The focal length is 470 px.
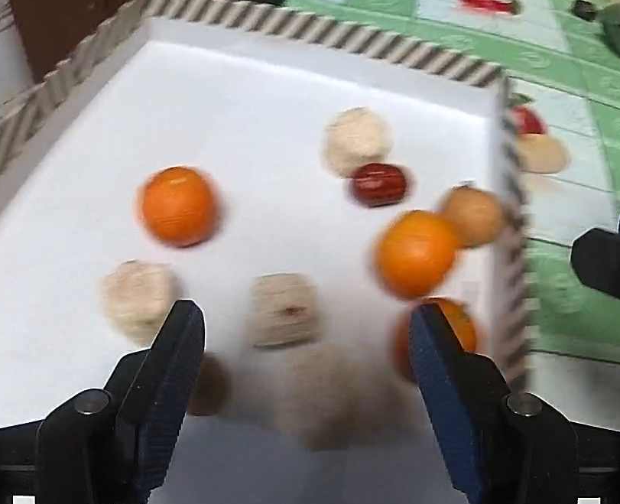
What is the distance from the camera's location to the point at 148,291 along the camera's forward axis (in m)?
0.158

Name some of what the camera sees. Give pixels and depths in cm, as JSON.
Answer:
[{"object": "small brown round fruit", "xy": [209, 385], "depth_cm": 15.8}, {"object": "pale beige cut chunk", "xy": [284, 320], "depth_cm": 15.2}]

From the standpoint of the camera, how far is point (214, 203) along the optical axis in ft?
0.600

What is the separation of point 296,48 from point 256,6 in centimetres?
3.4

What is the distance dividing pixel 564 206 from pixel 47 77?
0.267 metres

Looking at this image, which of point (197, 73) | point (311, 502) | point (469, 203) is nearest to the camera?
point (311, 502)

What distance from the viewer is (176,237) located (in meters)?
0.175

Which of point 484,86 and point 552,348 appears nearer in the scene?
point 552,348

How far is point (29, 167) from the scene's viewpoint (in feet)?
0.634

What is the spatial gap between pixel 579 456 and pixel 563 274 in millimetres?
154

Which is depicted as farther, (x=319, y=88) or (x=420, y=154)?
(x=319, y=88)

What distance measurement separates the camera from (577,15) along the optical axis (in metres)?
0.362

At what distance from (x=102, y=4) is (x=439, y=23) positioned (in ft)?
3.966

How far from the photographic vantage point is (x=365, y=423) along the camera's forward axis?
0.155 m

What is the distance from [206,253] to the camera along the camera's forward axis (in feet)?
0.617

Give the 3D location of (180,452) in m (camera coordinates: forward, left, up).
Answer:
(0.144, 0.043, -0.068)

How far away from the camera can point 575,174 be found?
23.6cm

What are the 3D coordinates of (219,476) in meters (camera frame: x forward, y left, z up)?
(0.141, 0.029, -0.075)
